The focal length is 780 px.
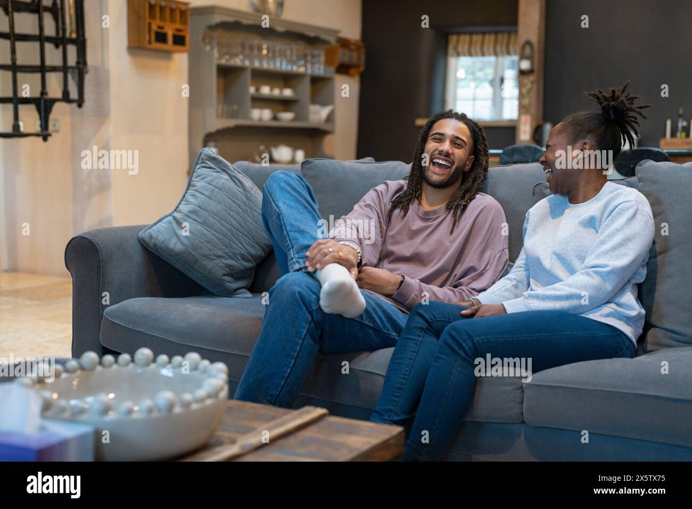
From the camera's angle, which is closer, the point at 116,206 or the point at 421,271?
the point at 421,271

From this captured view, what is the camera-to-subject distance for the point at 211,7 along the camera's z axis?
567 centimetres

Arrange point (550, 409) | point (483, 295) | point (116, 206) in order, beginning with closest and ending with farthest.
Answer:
point (550, 409), point (483, 295), point (116, 206)

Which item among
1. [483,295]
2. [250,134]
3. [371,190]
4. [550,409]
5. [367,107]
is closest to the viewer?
[550,409]

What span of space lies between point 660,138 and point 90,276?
5.37m

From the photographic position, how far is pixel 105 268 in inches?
99.0

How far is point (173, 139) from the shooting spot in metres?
5.65

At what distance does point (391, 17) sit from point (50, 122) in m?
3.60

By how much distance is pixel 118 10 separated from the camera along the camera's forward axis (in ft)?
16.9

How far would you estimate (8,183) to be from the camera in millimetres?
5844

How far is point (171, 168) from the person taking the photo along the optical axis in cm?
564

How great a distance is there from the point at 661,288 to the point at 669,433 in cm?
50

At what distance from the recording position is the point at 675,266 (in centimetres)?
210

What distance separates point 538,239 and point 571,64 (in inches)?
202

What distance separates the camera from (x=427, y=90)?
754 cm

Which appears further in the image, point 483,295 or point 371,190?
point 371,190

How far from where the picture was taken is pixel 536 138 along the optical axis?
6.70 meters

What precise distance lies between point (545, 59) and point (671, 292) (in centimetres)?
524

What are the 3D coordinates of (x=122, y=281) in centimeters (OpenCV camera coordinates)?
(-74, 9, 257)

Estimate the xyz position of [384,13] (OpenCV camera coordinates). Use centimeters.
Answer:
(38, -237, 762)

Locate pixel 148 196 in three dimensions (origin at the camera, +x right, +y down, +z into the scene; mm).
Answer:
(-1407, -415, 5516)

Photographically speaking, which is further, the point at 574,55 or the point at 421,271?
the point at 574,55

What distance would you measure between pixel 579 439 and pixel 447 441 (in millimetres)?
312
